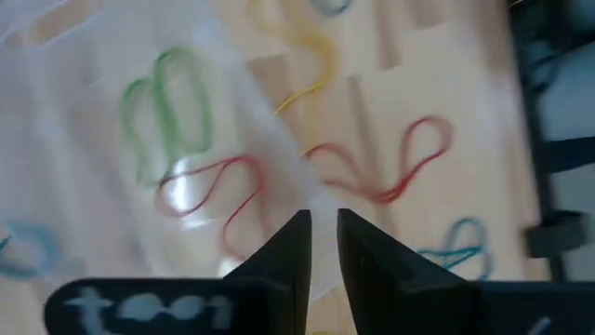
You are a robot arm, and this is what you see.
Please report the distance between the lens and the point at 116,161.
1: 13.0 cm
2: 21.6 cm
2
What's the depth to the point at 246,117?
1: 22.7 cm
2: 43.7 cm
1
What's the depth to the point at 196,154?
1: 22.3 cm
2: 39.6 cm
1
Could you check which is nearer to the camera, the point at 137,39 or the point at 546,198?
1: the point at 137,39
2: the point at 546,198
1
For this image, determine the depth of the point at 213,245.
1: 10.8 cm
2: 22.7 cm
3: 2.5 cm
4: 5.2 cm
2
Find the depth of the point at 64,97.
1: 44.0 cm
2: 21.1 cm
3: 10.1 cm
2
